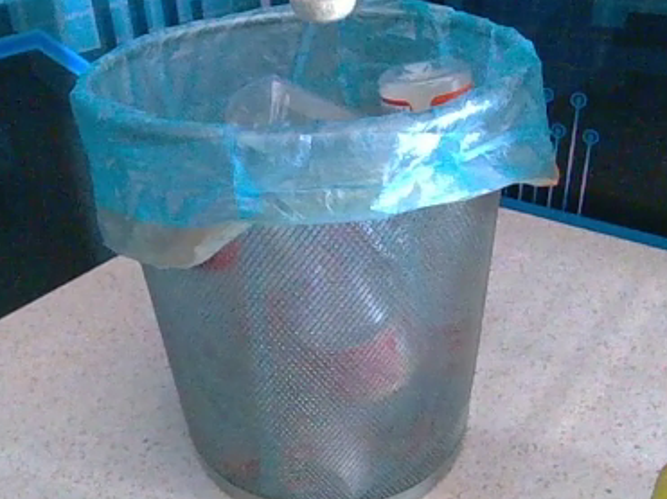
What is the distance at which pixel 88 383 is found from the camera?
0.595 meters

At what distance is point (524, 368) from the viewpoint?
592mm

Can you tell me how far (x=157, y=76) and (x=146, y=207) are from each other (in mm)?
164

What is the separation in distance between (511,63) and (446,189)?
0.112 m

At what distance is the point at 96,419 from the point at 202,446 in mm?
130

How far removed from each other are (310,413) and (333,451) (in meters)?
0.035

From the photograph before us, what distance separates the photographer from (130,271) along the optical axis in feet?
2.466

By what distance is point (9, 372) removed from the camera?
61.0 cm

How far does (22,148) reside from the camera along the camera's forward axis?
65.5cm

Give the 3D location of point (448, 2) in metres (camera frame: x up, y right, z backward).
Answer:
(0.287, 0.133, -0.818)

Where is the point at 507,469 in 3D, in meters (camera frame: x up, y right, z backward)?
(-0.155, 0.122, -0.500)

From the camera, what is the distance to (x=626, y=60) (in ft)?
2.390

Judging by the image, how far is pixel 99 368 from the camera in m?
0.611

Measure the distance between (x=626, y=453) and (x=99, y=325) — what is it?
0.468 metres

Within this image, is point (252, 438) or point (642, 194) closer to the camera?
point (252, 438)

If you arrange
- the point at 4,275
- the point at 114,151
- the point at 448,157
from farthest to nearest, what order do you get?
the point at 4,275 > the point at 114,151 > the point at 448,157

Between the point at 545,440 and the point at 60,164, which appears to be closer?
the point at 545,440

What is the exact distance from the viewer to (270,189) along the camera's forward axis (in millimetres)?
298

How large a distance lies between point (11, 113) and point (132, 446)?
1.095 ft

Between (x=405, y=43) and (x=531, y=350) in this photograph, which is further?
(x=531, y=350)

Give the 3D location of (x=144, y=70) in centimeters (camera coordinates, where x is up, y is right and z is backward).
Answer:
(11.8, -12.4, -45.2)

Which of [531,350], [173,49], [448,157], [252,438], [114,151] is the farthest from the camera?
[531,350]

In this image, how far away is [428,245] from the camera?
34.9 centimetres
